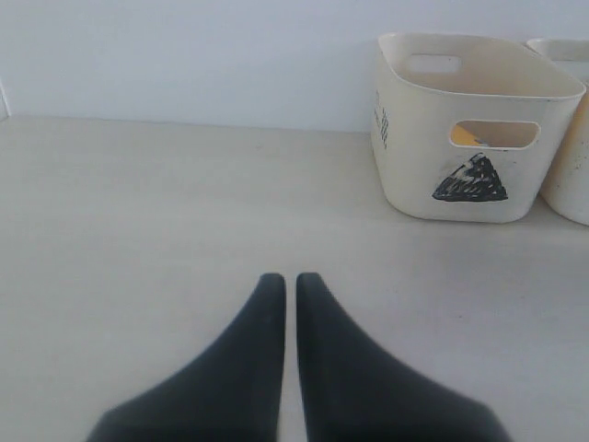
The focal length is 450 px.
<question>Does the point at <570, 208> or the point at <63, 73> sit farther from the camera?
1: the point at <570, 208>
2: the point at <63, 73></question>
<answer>2: the point at <63, 73></answer>
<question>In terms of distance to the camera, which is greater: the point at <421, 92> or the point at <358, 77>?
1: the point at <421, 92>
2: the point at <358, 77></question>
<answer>2: the point at <358, 77></answer>
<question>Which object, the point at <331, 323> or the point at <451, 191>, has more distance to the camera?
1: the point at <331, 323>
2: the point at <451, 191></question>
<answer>2: the point at <451, 191></answer>
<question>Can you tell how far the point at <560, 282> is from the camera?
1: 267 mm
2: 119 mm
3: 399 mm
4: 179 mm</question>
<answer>3: 399 mm</answer>
